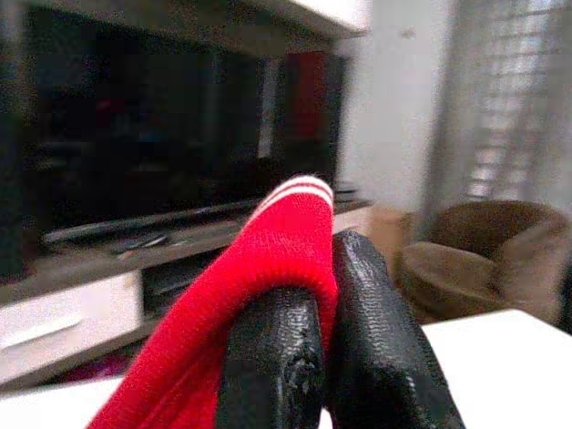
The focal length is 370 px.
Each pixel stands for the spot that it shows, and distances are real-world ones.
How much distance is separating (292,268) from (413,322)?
0.024 meters

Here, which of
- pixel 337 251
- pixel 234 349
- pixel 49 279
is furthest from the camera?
pixel 49 279

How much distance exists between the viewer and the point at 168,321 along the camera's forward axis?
0.071 m

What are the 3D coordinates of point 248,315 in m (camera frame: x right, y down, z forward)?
(-0.006, 0.017, 0.062)

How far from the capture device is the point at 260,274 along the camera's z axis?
6.3cm

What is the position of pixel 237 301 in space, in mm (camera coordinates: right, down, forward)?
(-8, 15, 64)

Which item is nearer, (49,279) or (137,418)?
(137,418)

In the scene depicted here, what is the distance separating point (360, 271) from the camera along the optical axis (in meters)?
0.074

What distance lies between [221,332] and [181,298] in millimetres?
11

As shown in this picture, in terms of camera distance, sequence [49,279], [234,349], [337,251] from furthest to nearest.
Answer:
[49,279], [337,251], [234,349]

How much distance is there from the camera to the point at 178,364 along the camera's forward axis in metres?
0.068

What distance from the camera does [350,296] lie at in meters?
0.068

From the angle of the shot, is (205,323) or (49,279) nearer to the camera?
(205,323)

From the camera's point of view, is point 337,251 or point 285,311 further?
point 337,251

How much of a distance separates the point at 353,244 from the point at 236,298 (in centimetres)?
3.4

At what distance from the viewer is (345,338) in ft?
0.206

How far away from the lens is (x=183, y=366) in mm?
69

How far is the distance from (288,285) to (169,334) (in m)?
0.025

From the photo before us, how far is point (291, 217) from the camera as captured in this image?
3.14 inches

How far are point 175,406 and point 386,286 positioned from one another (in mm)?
48

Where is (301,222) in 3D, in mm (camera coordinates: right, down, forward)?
(3, 2, 78)

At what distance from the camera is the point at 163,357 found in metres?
0.069
